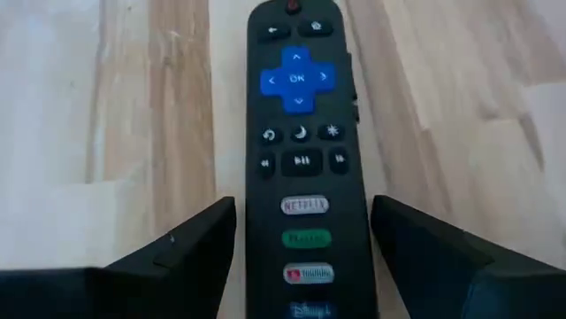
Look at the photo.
the black remote at <305, 159> distance (gripper tips): 2.5 centimeters
